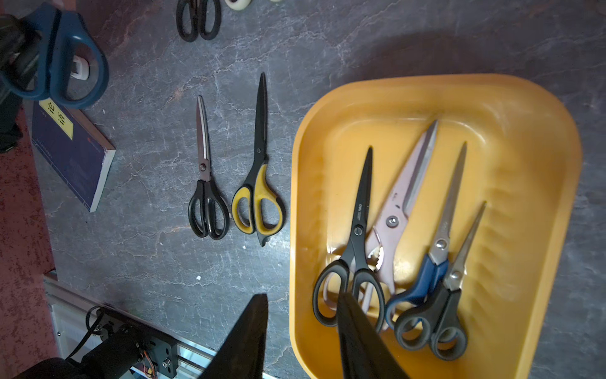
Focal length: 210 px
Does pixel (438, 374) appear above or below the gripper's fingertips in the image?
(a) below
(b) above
(a)
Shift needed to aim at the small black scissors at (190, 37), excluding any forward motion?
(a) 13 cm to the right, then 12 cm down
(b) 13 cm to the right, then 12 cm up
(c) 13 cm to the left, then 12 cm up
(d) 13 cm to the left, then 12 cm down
(c)
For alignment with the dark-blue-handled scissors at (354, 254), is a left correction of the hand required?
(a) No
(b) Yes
(a)
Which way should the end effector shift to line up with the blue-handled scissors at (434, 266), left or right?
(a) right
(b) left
(a)
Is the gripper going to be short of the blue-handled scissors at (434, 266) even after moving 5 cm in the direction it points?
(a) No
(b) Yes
(b)
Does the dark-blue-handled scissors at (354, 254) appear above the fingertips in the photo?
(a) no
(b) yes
(b)
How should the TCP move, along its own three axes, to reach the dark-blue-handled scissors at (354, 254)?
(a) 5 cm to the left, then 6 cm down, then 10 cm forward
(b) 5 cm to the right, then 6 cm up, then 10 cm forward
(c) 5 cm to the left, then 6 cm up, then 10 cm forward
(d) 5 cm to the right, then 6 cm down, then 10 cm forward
(d)
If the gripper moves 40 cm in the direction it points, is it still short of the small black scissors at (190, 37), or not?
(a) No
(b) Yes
(a)
